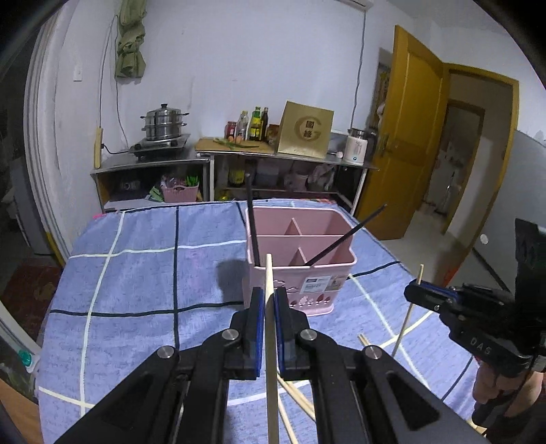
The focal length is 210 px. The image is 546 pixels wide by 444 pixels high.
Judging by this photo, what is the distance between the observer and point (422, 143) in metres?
1.319

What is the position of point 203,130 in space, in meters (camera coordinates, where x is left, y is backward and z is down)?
(0.484, -1.326, -0.784)

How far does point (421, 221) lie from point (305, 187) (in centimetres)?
213.7

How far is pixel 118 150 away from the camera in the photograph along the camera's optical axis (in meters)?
1.107

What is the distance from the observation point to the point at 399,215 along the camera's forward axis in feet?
5.711

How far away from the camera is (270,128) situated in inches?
54.30

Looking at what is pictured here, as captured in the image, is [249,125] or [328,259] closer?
[328,259]

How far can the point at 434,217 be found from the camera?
2776mm

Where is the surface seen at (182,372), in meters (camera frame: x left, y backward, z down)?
(0.032, -0.060, 0.048)

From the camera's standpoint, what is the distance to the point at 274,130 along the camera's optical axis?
137.7 centimetres

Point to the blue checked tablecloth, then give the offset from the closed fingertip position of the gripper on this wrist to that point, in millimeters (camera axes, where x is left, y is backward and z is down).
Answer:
(137, 273), offset (247, -198, 29)

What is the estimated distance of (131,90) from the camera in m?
0.967

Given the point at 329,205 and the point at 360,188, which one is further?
the point at 360,188

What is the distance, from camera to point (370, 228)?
66.59 inches

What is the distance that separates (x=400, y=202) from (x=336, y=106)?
1013mm

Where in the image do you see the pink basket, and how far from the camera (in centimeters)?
[336,270], 26.4 centimeters

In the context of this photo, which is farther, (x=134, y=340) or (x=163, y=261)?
(x=163, y=261)

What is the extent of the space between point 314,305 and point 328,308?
33 mm

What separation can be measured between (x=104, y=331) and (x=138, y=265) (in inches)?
6.07
